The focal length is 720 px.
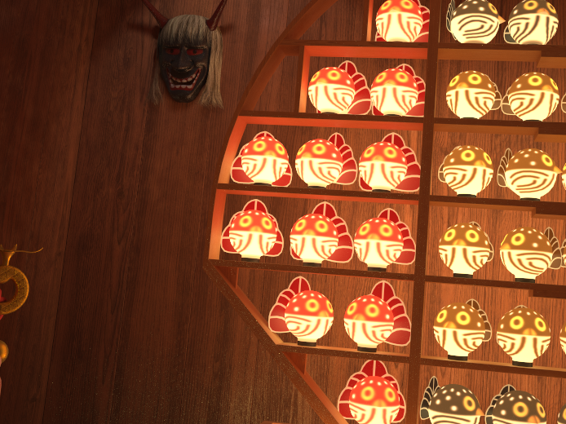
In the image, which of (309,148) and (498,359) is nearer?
(309,148)

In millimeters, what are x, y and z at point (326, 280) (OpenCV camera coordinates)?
(160, 247, 2636)

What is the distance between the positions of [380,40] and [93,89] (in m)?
1.29

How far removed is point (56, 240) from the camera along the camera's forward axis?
2.80m

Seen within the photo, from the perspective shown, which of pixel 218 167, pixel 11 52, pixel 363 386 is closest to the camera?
pixel 363 386

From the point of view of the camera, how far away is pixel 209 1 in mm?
2868

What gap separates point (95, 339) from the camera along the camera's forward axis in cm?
280

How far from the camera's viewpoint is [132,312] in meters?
2.78

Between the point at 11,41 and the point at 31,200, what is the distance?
21.9 inches

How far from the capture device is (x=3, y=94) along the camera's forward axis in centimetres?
241

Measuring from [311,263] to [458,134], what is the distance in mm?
892

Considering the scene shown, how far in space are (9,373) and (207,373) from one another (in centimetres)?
68

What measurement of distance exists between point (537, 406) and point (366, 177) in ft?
2.49

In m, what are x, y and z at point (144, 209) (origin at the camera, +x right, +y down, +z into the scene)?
(-0.53, -0.01, 2.82)

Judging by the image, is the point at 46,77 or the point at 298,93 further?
the point at 46,77

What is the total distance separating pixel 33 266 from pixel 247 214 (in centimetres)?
100

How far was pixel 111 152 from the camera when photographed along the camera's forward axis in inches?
113

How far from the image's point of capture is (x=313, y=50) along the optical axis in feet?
7.00

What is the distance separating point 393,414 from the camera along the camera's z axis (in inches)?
76.7

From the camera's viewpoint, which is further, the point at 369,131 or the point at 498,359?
the point at 369,131

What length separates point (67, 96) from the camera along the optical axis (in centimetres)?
279

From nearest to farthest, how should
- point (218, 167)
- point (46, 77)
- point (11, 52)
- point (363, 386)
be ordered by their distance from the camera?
1. point (363, 386)
2. point (218, 167)
3. point (11, 52)
4. point (46, 77)

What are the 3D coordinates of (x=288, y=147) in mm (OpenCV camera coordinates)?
(21, -246, 2727)
